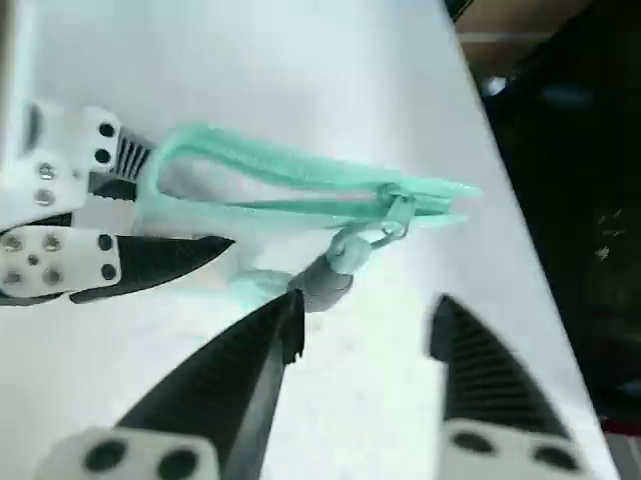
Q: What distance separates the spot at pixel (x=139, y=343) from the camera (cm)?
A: 29.8cm
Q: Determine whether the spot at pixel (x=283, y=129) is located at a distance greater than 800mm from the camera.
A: no
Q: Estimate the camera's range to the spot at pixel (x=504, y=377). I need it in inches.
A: 3.8in
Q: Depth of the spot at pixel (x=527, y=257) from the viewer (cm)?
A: 48.1cm
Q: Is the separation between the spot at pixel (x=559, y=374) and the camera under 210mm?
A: no
